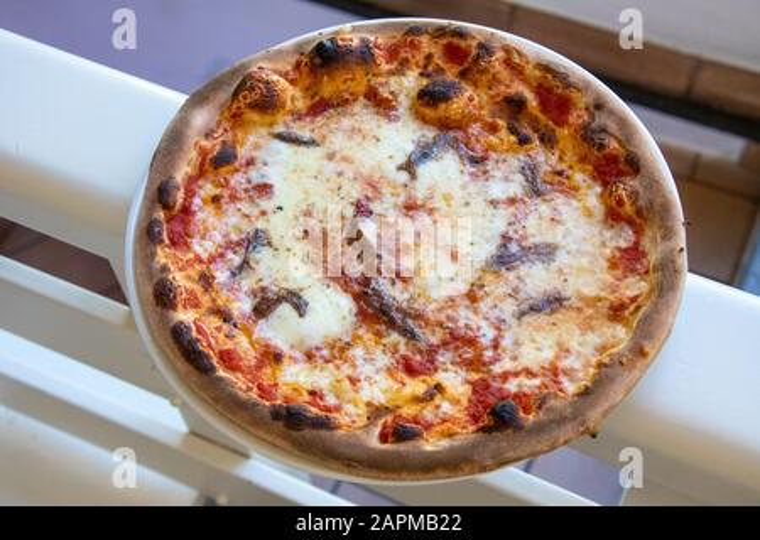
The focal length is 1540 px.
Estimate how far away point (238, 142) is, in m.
0.929
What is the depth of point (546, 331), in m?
0.868
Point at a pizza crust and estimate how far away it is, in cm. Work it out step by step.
Position in the image: (421, 451)
Opposite edges: (137, 289), (669, 319)
Size in pixels = sqrt((669 - 137)**2 + (319 - 289)**2) = 533 px
Physical size ~ 28.7 cm
Distance from the camera = focal length * physical size / size in pixels = 1540 * 28.7 / 533 = 82.9 cm
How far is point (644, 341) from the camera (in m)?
0.839
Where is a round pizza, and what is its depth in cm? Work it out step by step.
Position in the image: (407, 248)
Opposite edges: (139, 243), (681, 259)
Size in pixels = sqrt((681 - 139)**2 + (259 - 243)**2) = 542 px
Physical size ~ 31.3 cm
Distance from the camera = focal length * physical size / size in pixels = 1540 * 31.3 / 542 = 88.9 cm
